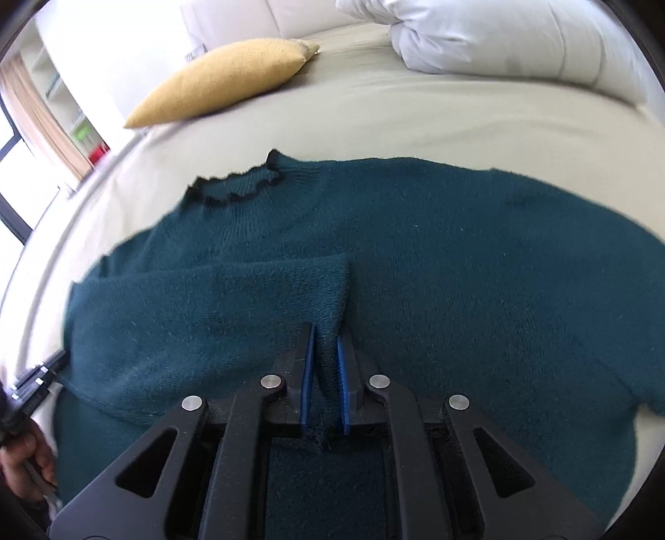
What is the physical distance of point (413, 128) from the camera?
18.7 cm

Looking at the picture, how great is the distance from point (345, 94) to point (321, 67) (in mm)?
241

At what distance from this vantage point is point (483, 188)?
13.5 centimetres

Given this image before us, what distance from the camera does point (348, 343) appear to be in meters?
0.099

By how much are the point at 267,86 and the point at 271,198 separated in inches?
13.22

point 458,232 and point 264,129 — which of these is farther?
point 264,129

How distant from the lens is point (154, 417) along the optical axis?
111 millimetres

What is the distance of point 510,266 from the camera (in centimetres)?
10.5

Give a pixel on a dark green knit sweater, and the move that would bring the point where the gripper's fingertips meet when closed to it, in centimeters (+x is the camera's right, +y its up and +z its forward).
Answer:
[457, 249], offset (7.2, 4.4, -0.8)

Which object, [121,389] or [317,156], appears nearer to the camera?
[121,389]

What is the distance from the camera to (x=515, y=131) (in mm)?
153

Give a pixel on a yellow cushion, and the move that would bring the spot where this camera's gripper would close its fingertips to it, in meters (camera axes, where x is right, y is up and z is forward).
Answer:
(224, 79), offset (-0.170, 0.360, 0.206)

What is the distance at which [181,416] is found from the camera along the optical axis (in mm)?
55

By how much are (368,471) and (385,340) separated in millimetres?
61

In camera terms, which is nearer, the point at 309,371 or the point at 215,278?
the point at 309,371

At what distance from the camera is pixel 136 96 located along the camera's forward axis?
1219mm

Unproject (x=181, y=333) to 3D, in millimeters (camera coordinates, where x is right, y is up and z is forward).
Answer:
(-85, -43, 133)

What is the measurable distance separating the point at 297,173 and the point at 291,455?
0.185 meters

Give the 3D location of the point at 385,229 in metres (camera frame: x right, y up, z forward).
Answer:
(0.037, 0.020, 0.142)
